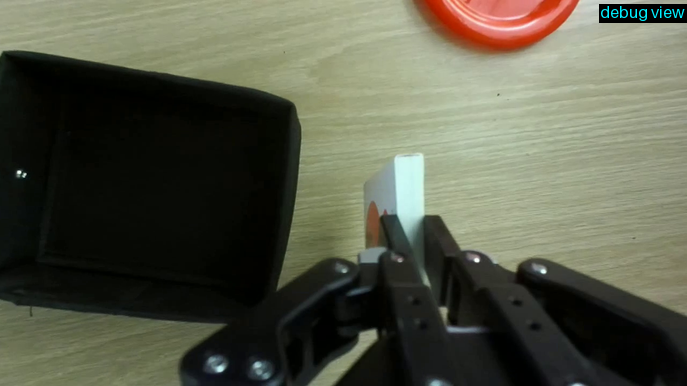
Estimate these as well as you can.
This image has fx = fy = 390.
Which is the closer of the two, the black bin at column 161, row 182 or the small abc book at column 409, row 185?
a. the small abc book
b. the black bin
a
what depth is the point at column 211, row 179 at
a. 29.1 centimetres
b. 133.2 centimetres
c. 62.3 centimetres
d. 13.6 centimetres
a
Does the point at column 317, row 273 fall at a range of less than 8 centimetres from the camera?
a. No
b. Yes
a
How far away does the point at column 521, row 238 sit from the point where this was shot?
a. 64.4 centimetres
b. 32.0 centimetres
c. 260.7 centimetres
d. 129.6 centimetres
b
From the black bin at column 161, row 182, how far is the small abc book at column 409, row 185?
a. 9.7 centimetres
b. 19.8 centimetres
b
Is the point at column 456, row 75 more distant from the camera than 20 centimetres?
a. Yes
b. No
a
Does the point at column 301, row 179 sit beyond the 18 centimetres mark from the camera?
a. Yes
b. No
a
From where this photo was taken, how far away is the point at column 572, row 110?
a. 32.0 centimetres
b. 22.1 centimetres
a
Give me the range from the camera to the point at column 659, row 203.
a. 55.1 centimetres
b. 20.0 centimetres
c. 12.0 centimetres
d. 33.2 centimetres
d
